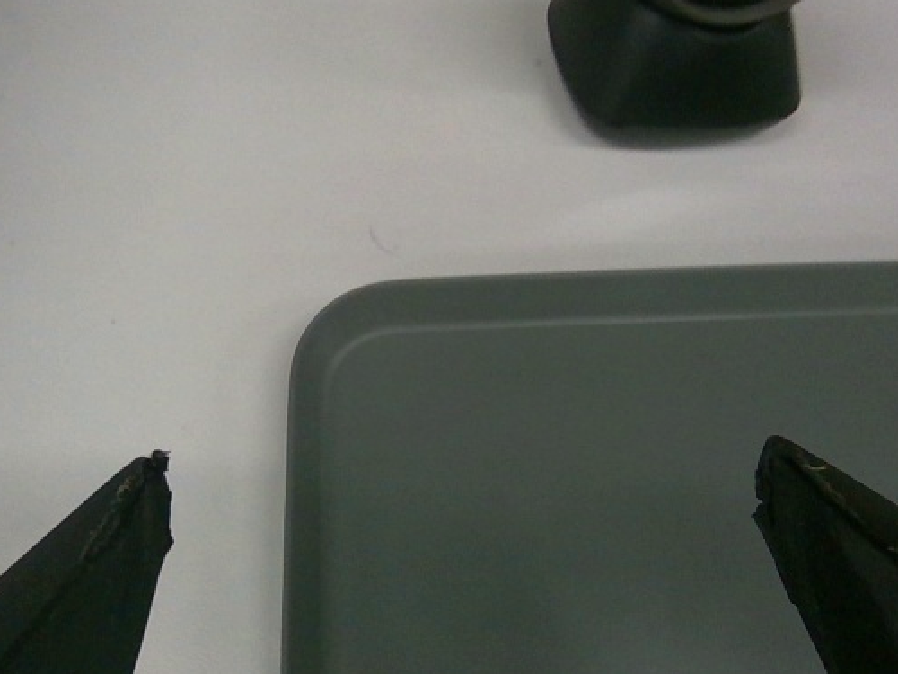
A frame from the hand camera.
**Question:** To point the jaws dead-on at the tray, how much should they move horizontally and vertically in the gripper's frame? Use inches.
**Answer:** Right 1.2 inches and down 3.6 inches.

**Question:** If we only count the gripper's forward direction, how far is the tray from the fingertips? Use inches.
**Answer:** 2.7 inches.

